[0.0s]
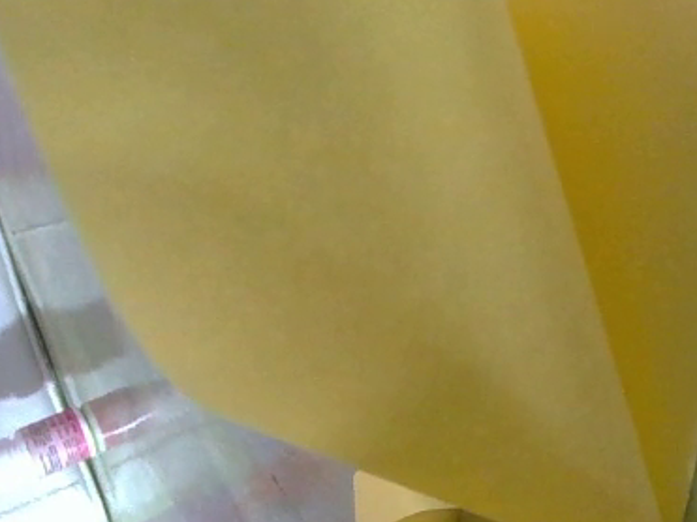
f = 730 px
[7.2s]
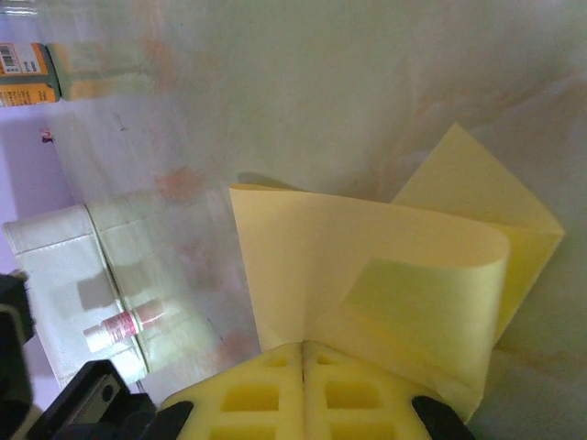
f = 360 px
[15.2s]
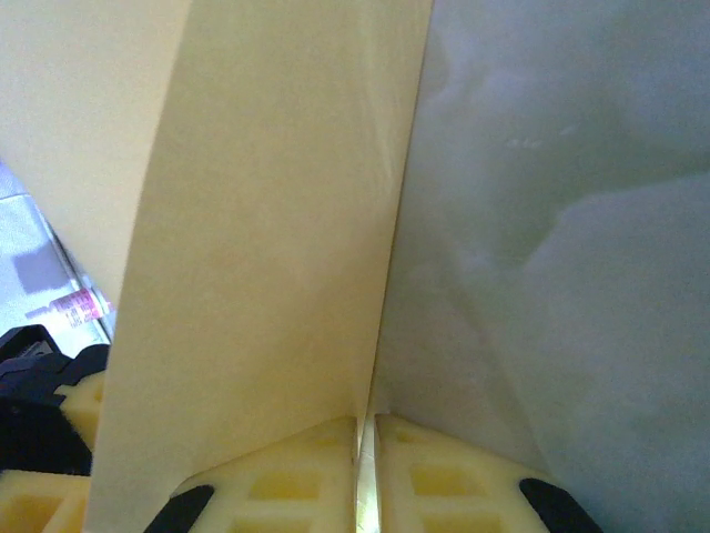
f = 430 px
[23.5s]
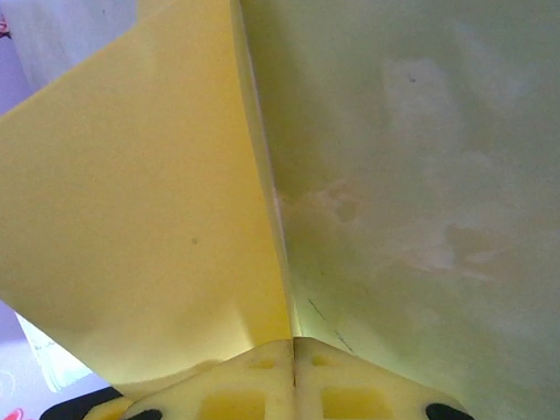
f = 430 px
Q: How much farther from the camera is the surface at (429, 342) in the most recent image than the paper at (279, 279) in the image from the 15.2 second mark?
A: 0.02 m
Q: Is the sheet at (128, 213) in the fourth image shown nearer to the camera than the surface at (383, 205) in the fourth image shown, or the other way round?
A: the surface at (383, 205) in the fourth image shown
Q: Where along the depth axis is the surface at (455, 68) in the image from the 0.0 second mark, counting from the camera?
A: around 0.06 m
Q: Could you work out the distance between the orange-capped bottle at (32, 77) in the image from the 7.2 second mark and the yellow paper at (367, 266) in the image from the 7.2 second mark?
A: around 0.38 m
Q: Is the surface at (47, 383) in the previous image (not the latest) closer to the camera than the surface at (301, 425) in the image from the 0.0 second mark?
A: nope
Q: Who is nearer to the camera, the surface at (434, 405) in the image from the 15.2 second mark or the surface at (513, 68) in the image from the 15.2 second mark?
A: the surface at (513, 68) in the image from the 15.2 second mark
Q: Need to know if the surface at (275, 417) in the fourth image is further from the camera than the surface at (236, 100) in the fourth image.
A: nope
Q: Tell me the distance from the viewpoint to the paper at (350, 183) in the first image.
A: around 0.07 m
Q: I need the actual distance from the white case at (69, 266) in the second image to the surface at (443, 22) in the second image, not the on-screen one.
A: around 0.49 m
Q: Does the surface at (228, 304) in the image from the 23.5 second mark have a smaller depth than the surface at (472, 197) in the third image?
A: nope
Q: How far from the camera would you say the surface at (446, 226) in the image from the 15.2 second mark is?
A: around 0.06 m
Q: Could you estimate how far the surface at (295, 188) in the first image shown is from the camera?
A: around 0.08 m
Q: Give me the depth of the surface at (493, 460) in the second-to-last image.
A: around 0.07 m
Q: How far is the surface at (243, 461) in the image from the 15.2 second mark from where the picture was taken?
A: around 0.07 m
